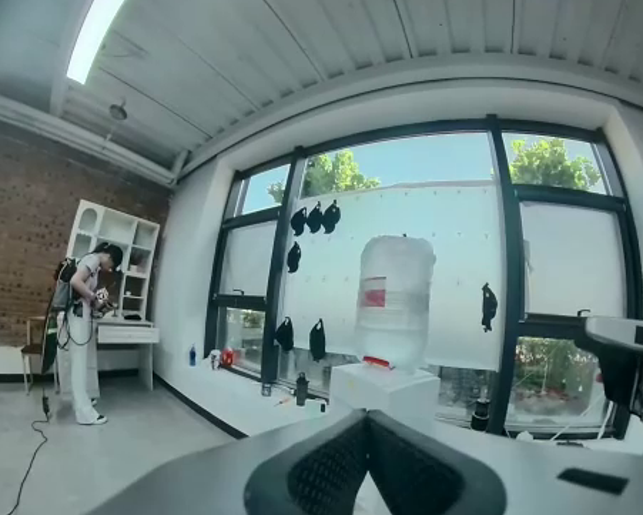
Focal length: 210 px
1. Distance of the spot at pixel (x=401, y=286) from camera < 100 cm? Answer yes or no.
Yes
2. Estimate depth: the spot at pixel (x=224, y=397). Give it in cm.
Approximately 149.5 cm
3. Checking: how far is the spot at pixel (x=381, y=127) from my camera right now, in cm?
Approximately 174.2 cm
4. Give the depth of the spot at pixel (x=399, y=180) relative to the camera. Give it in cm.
Approximately 157.7 cm
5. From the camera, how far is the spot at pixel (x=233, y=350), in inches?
Approximately 82.1 in
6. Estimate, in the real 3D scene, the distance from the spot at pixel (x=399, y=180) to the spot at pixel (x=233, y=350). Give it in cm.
Approximately 222.6 cm
